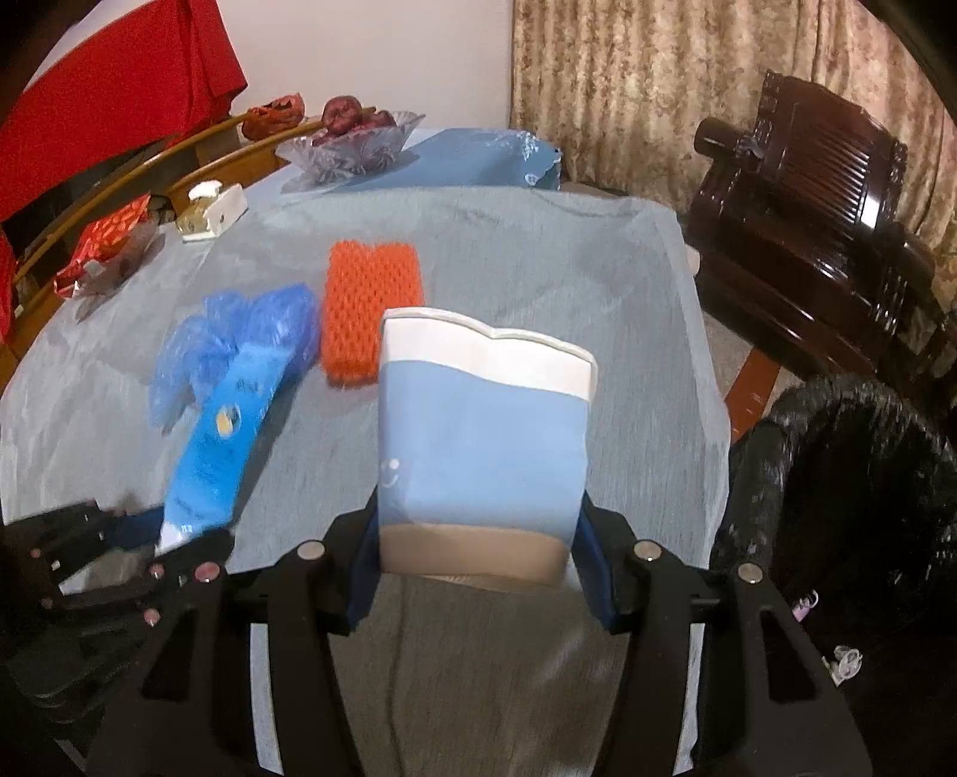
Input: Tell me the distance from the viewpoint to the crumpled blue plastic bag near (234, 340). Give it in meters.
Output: roughly 0.188 m
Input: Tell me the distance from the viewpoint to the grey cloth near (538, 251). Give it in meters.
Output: roughly 0.286 m
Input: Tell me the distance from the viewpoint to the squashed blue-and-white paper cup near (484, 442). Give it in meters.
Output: roughly 0.093 m
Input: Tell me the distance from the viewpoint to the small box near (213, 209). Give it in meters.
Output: roughly 0.393 m
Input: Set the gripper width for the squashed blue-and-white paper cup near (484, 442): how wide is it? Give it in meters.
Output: roughly 0.057 m
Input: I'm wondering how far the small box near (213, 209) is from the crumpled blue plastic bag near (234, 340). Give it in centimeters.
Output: roughly 40.5 cm
